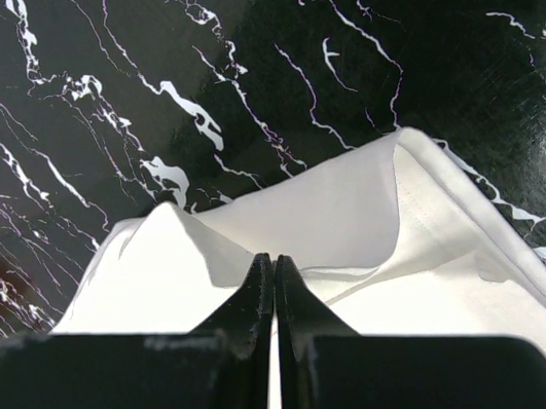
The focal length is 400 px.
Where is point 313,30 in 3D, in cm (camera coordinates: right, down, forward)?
(1.8, -7.9, 18.3)

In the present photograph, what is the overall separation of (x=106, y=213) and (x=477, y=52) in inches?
10.66

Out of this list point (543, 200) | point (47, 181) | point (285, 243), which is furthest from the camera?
point (47, 181)

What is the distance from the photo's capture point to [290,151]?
217 millimetres

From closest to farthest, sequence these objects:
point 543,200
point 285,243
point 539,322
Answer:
point 543,200 → point 539,322 → point 285,243

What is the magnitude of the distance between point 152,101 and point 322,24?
11.5 centimetres

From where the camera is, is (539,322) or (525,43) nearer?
(525,43)

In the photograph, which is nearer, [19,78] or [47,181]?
[19,78]

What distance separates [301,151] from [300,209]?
34 mm

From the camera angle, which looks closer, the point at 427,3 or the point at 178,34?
the point at 427,3

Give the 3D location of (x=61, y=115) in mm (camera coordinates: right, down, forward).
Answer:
(-150, -63, 287)

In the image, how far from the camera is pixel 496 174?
0.574 ft

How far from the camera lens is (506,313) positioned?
7.79 inches

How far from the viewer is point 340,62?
0.18m

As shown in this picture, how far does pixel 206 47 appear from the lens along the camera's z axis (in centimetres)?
21.2

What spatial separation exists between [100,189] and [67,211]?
56 mm

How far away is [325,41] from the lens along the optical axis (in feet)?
0.60

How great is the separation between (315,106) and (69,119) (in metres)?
0.19

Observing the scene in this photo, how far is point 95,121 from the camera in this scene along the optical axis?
0.27 meters

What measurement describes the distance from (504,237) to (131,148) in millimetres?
226

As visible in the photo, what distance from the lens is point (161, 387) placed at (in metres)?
0.03

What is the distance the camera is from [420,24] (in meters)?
0.16

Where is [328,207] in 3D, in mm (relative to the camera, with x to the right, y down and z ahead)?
(30, 1, 219)
